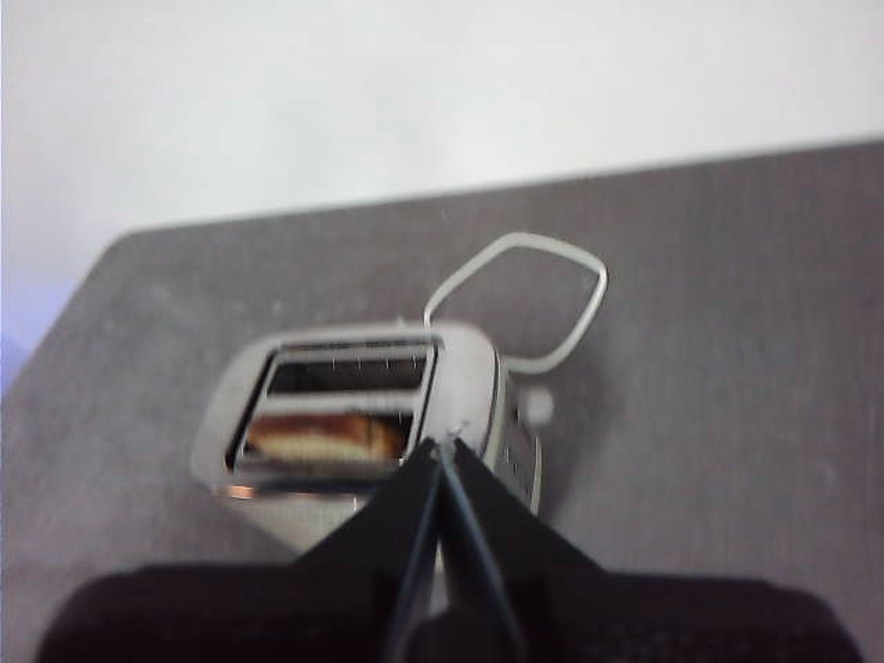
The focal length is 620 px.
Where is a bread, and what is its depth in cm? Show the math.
Pixel: (290, 438)
Opposite edges: (326, 415), (326, 460)
Size in pixels = 460 - 415 = 45 px
Actual size: about 3.5 cm
Distance = focal length * actual size / size in pixels = 620 * 3.5 / 45 = 48.2 cm
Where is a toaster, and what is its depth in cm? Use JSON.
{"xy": [318, 413], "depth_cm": 48.0}
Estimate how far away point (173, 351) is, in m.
0.879
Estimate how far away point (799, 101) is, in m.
0.684
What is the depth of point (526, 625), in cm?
6.6
